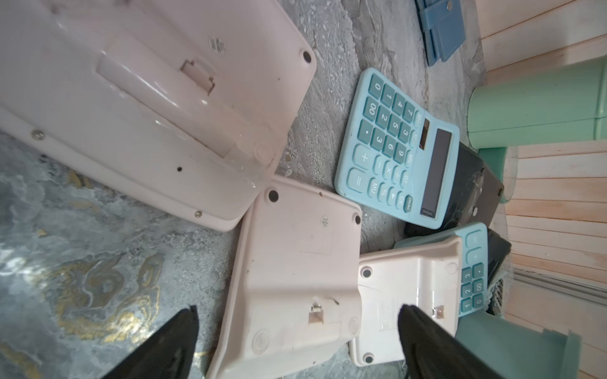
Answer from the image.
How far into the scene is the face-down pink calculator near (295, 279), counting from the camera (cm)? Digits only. 15.3
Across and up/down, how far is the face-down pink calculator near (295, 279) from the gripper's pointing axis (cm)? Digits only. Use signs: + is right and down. -0.2, 3.3
